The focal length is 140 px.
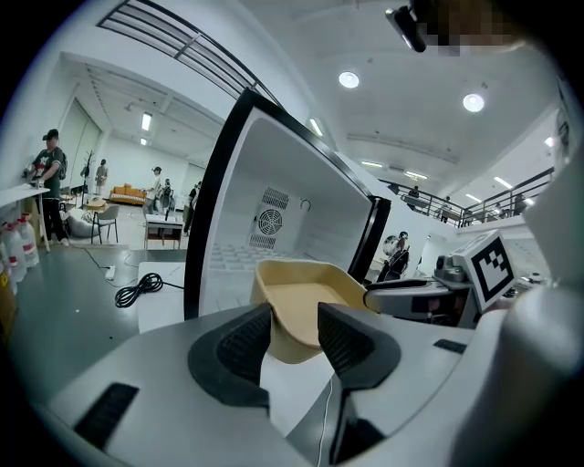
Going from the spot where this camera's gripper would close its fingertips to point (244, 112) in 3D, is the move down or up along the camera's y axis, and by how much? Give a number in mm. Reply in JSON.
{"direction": "up", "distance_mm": 202}

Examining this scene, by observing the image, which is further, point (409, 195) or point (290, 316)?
point (409, 195)

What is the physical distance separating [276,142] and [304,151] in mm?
49

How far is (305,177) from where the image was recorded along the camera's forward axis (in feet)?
1.10

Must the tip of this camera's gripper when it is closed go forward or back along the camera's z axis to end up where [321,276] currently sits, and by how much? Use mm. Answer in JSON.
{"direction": "forward", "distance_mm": 106}

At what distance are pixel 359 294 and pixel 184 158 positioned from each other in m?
5.38

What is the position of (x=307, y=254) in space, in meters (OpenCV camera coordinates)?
(0.048, 0.072, 0.523)

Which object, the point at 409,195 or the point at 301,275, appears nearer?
the point at 301,275

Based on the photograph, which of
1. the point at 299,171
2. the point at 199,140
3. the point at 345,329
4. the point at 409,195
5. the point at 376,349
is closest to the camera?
the point at 376,349

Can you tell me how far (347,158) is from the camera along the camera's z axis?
3782 millimetres

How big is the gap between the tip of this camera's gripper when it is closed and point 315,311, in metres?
0.06

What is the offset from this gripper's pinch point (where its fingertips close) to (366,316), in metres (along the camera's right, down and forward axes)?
(0.039, 0.001, -0.033)

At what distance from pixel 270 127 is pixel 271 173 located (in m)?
0.21

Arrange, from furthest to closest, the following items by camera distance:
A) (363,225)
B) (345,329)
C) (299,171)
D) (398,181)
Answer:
(398,181)
(363,225)
(299,171)
(345,329)

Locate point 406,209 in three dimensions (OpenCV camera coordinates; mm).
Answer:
(3084, -718, 3148)

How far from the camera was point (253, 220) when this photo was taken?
1.302 feet

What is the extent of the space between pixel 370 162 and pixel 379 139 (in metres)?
1.11

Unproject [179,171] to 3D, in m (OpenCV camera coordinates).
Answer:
(-3.638, -2.009, 3.374)

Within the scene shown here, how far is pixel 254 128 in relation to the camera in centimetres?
16.2

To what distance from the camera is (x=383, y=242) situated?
324.1 centimetres

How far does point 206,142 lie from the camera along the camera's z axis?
278.8 cm

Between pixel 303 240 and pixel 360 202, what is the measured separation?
0.25m

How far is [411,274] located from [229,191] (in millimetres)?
4290

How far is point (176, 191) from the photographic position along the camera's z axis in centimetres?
351.1

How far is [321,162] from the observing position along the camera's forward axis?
23.1 cm

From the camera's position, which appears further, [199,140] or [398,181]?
[398,181]

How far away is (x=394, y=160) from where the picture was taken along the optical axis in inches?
173.17
